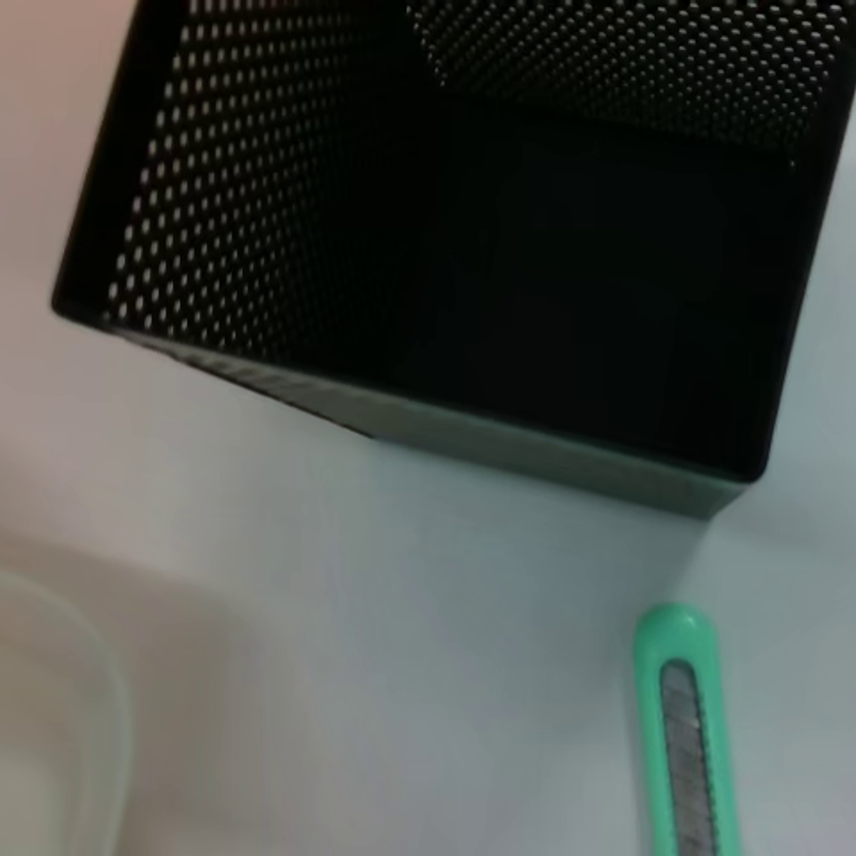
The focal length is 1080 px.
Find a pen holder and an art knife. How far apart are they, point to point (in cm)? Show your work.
Pen holder: pixel (466, 232), depth ≈ 22.0 cm
Art knife: pixel (689, 742), depth ≈ 20.1 cm
Difference in the image plane ≈ 10.6 cm
Depth difference = 22.0 - 20.1 = 1.9 cm
Total distance = sqrt(difference in the image plane^2 + depth difference^2) = sqrt(10.6^2 + 1.9^2) = 10.8 cm
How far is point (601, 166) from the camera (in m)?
0.22
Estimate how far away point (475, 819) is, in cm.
20.8
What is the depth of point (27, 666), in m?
0.21
